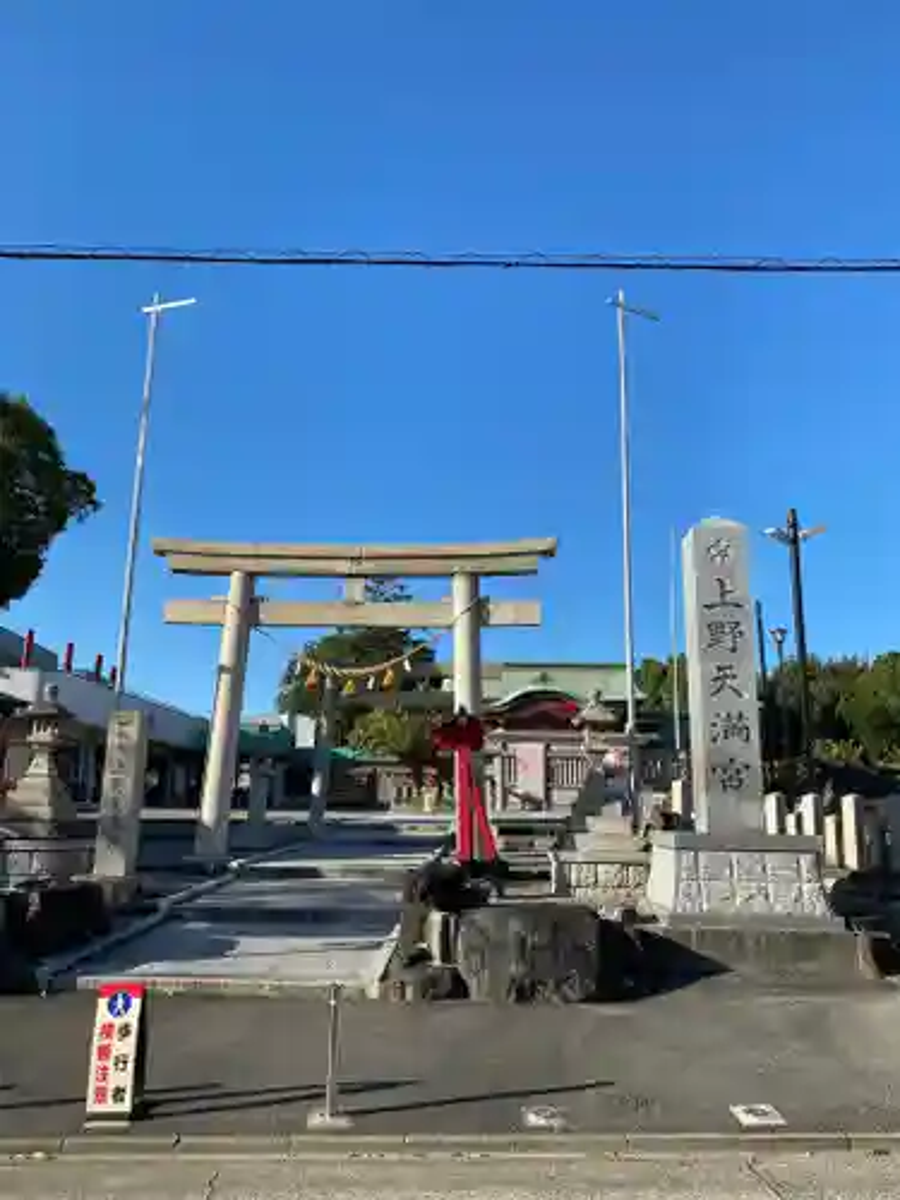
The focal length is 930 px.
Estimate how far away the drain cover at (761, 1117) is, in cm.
647.3
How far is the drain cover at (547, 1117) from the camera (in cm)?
644.3
